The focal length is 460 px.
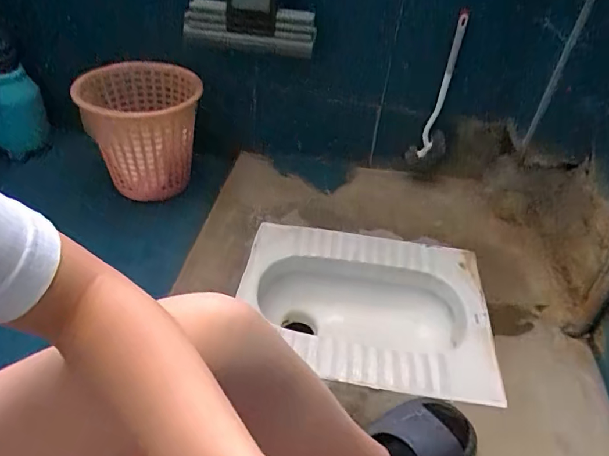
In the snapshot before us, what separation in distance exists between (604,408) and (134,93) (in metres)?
1.145

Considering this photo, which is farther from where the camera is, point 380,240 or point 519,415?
point 380,240

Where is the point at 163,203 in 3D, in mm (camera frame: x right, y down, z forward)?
(-337, -59, 1105)

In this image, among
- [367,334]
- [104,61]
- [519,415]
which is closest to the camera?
[519,415]

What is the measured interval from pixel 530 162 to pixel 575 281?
29.7 centimetres

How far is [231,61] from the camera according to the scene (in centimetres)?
100.8

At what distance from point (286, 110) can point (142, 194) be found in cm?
38.8

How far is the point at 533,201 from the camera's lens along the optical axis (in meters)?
1.106

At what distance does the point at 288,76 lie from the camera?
3.088 feet

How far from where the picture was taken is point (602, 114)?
950 mm

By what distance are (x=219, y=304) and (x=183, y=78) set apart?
2.748 ft

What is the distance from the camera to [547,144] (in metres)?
1.061

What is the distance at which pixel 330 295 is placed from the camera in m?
0.997

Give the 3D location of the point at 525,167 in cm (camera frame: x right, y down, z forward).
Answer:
(53.1, -14.6, 111.5)

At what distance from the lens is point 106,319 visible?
29.8 cm

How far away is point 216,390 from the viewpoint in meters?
0.281

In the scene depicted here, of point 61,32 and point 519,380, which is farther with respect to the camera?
point 61,32

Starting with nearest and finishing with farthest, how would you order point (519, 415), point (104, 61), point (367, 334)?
point (519, 415) → point (367, 334) → point (104, 61)

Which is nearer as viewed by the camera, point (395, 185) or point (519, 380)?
point (519, 380)

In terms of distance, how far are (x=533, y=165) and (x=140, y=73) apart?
0.953m

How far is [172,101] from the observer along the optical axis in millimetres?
1142

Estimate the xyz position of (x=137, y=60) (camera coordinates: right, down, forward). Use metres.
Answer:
(-0.382, -0.384, 1.062)

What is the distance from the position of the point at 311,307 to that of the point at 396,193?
352mm
